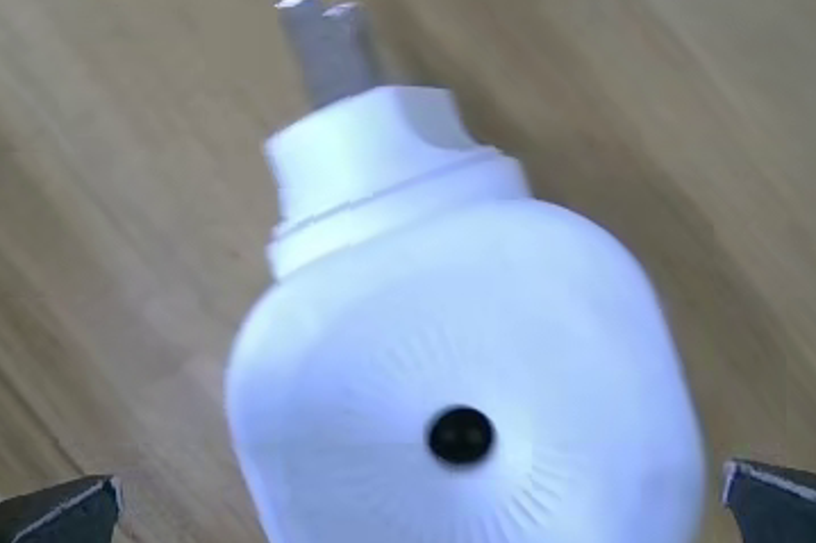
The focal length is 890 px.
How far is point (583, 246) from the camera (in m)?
0.098
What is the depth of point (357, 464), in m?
0.103
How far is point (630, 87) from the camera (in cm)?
14.0
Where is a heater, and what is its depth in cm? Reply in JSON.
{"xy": [462, 457], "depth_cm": 10.3}
